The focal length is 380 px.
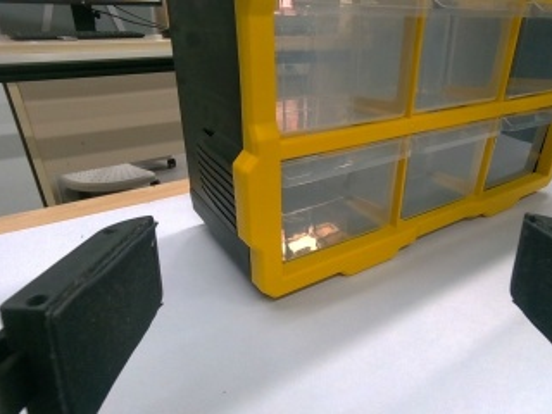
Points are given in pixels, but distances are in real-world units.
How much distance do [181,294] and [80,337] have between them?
0.754ft

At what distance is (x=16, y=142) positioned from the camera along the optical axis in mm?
1196

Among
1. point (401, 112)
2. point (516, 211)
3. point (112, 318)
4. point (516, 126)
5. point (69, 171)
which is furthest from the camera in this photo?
point (69, 171)

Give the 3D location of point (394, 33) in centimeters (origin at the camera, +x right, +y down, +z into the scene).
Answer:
(8.0, -11.8, 24.9)

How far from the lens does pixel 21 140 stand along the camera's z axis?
1.21 m

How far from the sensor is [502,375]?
0.21m

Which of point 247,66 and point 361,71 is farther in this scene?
point 361,71

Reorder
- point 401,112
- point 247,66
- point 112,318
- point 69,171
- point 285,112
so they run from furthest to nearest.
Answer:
point 69,171
point 401,112
point 285,112
point 247,66
point 112,318

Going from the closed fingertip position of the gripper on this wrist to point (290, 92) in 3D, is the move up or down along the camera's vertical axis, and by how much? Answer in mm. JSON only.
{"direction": "up", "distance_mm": 77}

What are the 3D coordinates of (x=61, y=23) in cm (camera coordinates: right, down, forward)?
(-96.3, -82.7, 172.6)

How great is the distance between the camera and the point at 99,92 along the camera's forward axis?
4.197 ft

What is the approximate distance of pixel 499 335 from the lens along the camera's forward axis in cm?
24.1

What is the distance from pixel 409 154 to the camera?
0.28 metres

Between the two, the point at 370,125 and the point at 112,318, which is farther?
the point at 370,125

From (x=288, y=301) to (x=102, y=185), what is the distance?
142.8cm

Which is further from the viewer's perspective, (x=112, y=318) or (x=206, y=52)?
(x=206, y=52)

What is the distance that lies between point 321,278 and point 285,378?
0.09 metres

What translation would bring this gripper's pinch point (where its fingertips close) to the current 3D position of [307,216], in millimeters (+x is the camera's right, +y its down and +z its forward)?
(9, 0, 166)

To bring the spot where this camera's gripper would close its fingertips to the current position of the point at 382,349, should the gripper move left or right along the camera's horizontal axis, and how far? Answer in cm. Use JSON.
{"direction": "right", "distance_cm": 5.2}

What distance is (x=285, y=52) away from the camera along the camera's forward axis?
215mm

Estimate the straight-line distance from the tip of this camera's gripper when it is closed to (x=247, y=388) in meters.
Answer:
0.14

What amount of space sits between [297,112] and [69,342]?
0.642 ft

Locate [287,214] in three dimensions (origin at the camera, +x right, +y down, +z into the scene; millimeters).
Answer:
(8, 6, 268)

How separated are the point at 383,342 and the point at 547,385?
0.309 feet

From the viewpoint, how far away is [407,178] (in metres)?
0.32

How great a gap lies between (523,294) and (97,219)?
395 millimetres

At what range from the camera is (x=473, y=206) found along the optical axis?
1.196ft
